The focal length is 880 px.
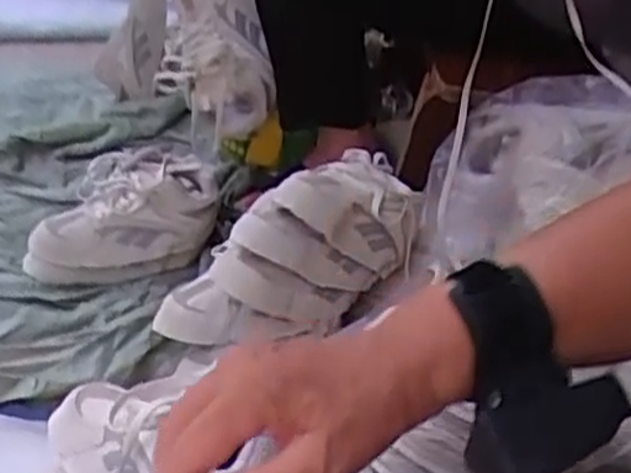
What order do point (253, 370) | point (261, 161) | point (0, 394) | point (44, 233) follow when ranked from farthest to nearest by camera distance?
point (261, 161) > point (44, 233) > point (0, 394) > point (253, 370)

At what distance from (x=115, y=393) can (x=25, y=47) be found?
3.388 ft

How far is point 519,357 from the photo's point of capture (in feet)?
1.246

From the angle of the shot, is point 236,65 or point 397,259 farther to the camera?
point 236,65

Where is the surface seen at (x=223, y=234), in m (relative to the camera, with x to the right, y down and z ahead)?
(-0.133, -0.003, 1.270)

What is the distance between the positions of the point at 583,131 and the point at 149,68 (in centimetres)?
79.1

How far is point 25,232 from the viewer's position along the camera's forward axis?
3.972 feet

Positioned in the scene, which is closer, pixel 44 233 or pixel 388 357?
pixel 388 357

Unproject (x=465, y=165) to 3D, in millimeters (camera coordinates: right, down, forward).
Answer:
(192, -91, 1133)

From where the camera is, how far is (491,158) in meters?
1.120

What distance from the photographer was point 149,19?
1568 mm

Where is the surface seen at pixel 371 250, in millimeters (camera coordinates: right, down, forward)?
(62, 16, 977)

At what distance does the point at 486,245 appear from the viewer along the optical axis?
1.071m

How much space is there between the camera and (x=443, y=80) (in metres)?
1.193

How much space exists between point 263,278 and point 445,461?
1.102 feet

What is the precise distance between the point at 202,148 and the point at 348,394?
1130 millimetres

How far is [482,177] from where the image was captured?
1.111 metres

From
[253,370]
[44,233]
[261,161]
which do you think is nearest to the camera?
[253,370]

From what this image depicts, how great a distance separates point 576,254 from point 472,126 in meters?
0.778

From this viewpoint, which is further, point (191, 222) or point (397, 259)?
point (191, 222)

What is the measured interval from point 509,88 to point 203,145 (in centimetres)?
52.0

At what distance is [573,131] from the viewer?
1059 millimetres

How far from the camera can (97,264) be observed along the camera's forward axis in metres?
1.154
